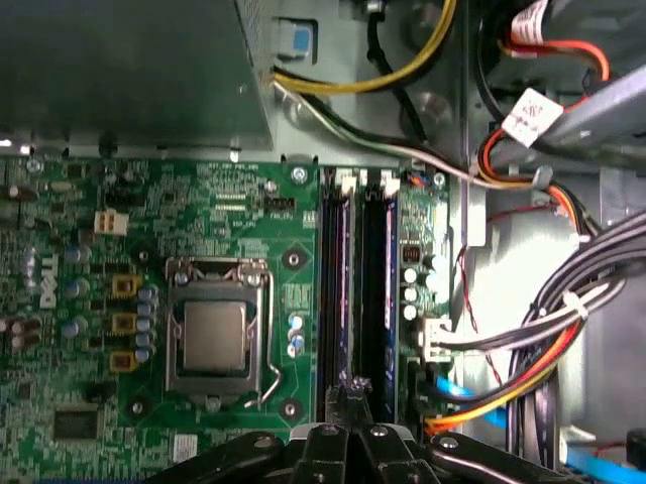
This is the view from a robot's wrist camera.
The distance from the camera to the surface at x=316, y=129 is 21.6 cm.
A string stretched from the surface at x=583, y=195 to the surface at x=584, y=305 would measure 6.8 cm.
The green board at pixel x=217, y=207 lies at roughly 20.3 cm from the camera.
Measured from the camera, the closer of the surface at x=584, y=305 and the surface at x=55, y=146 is the surface at x=584, y=305.
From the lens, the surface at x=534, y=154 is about 17.9 cm away.
